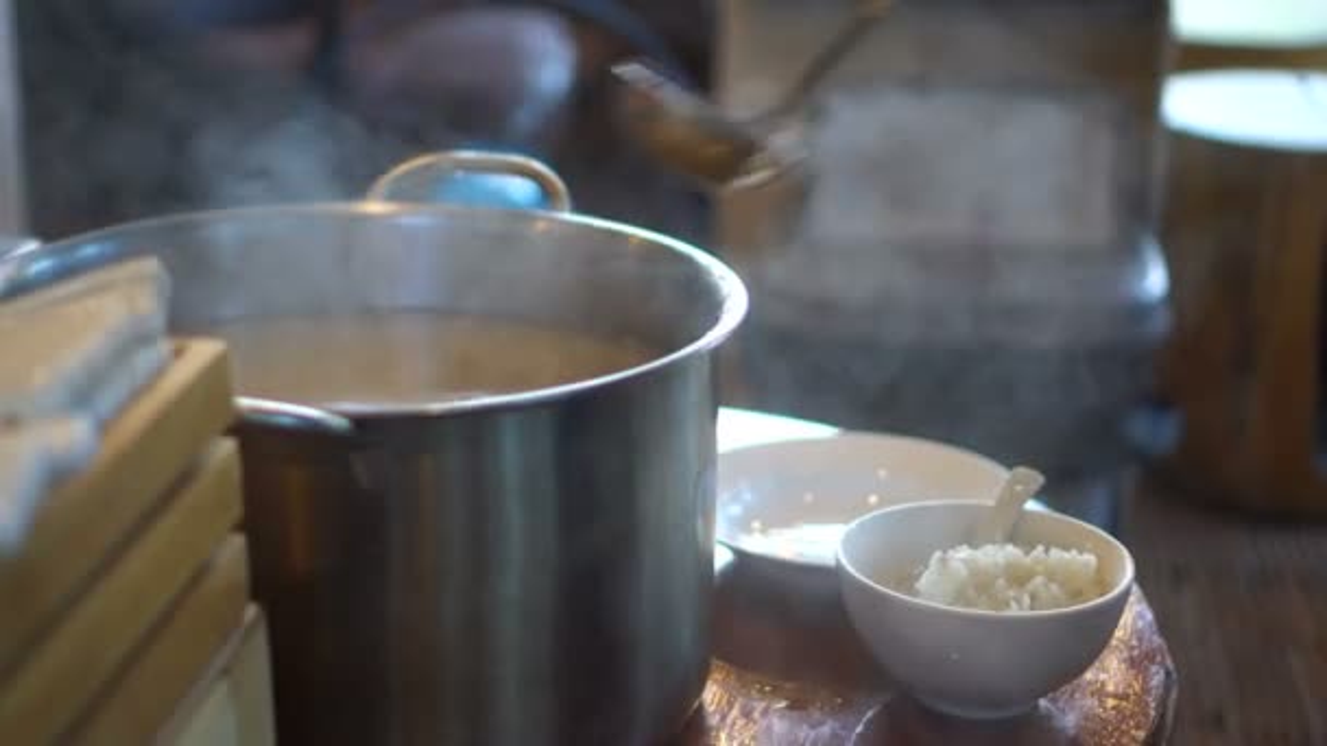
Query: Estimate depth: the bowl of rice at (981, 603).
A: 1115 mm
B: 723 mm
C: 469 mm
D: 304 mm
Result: A: 1115 mm
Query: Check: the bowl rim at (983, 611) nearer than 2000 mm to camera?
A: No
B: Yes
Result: B: Yes
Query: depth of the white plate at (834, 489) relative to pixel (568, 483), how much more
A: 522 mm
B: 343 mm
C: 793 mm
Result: B: 343 mm
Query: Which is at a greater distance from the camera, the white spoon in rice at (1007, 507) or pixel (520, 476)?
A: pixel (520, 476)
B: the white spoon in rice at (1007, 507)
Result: B: the white spoon in rice at (1007, 507)
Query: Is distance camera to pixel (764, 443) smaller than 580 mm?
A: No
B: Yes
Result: A: No
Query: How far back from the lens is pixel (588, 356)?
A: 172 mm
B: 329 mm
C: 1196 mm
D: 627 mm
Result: C: 1196 mm
